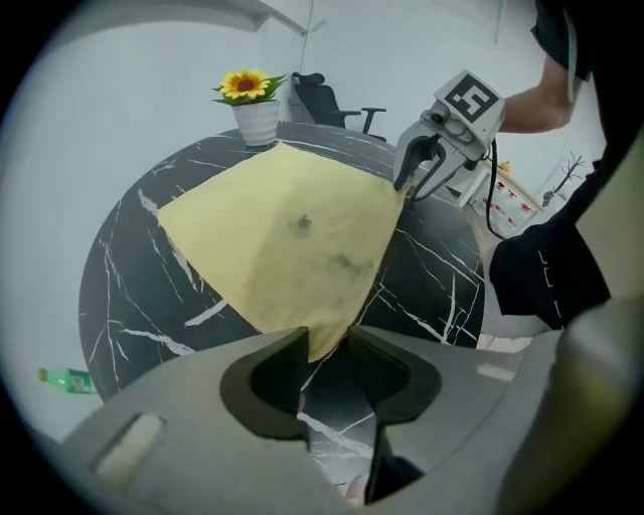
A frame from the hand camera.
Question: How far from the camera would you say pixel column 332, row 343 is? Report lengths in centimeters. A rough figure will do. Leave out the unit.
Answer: 10

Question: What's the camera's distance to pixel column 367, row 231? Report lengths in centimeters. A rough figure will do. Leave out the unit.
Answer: 17

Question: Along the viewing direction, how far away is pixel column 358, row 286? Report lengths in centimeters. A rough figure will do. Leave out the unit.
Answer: 13

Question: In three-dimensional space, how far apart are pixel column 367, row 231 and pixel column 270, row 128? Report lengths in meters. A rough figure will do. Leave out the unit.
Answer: 0.33

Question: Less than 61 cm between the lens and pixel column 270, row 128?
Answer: Yep

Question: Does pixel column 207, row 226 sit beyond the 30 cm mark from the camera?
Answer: Nope

